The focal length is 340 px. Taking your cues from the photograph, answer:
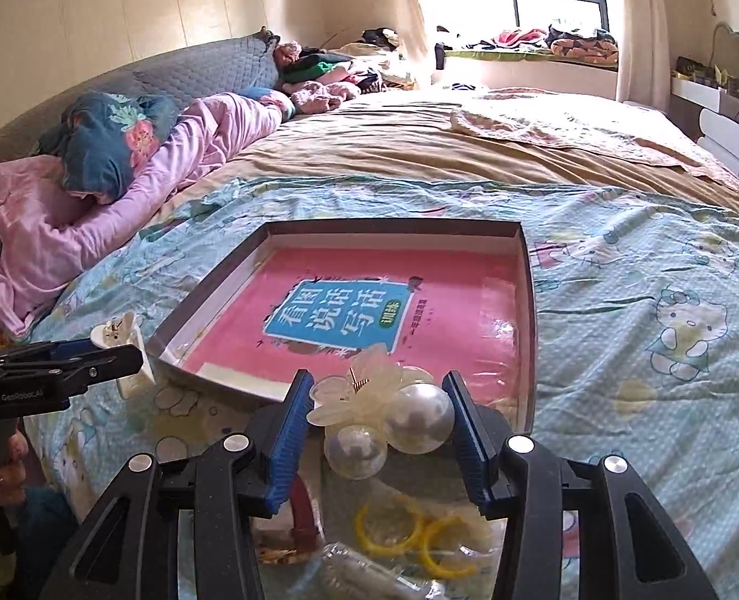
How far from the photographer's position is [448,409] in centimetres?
9.7

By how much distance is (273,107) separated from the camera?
3.961 ft

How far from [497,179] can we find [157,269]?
0.56 m

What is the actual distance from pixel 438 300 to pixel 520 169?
363 millimetres

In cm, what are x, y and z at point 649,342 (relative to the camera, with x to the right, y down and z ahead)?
(22.3, 3.5, 19.7)

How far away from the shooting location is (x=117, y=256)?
52.2 cm

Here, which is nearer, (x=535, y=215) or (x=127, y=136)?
(x=535, y=215)

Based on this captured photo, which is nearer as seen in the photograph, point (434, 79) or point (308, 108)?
point (308, 108)

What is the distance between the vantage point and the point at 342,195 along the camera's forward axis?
52.4cm

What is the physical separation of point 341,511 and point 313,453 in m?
0.05

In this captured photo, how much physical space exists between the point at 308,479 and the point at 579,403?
184 mm

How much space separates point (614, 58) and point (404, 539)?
3.01 meters

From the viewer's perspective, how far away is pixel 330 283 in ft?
1.10

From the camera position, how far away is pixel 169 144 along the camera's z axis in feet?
2.33

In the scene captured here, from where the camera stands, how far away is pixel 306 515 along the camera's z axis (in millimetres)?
144

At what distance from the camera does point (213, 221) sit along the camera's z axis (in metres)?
0.55

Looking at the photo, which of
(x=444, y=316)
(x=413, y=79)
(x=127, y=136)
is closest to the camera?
(x=444, y=316)

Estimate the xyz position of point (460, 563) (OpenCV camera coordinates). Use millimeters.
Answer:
(45, 134, 126)

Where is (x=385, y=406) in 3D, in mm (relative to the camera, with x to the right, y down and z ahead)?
(5, 32, 98)

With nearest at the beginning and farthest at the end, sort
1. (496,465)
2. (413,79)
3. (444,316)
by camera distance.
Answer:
1. (496,465)
2. (444,316)
3. (413,79)

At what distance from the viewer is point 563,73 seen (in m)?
1.83

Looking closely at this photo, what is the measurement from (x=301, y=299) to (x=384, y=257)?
99 millimetres

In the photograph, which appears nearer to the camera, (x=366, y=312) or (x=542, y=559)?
(x=542, y=559)
